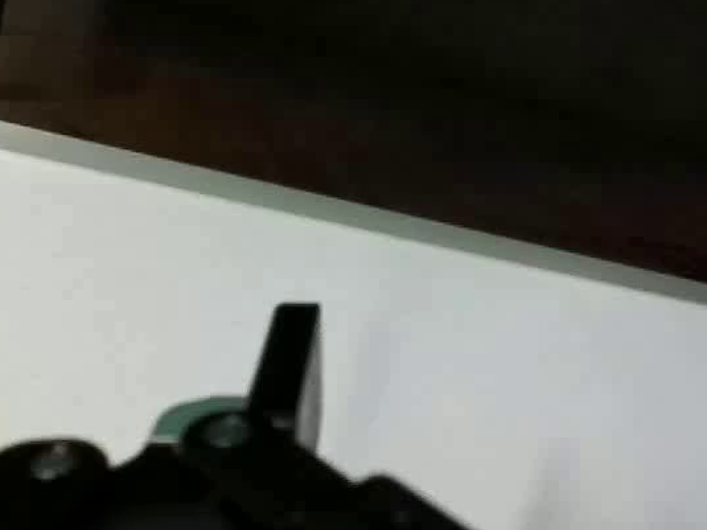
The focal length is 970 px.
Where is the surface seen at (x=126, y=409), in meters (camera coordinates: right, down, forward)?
(-0.074, 0.047, 0.321)

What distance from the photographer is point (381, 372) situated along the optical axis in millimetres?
337

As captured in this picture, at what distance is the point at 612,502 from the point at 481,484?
5.9 cm

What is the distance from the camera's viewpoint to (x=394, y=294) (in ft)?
1.075

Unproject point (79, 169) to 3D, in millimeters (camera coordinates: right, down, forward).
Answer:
(-81, -28, 291)

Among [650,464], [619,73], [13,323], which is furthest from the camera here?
[619,73]

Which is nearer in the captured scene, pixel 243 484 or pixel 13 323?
pixel 243 484

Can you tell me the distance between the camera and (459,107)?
123.2 centimetres

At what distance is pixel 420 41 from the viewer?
1.192 meters

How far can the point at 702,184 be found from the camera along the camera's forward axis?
1.362 m

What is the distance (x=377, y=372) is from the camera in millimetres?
337

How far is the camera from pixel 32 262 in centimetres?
29.6

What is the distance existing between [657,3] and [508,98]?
0.776ft

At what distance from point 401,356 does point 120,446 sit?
0.321 feet

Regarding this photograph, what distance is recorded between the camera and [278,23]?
1143mm

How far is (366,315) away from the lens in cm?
32.9

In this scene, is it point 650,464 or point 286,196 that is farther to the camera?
point 650,464

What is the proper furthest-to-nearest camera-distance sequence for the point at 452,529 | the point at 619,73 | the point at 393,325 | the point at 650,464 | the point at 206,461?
the point at 619,73
the point at 650,464
the point at 393,325
the point at 206,461
the point at 452,529

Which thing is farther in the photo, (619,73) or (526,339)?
(619,73)

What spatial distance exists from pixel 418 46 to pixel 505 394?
89.8 centimetres

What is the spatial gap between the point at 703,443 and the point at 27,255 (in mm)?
264

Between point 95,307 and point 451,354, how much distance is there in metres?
0.121

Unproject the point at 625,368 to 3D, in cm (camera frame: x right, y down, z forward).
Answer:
(10.2, 3.9, 36.1)
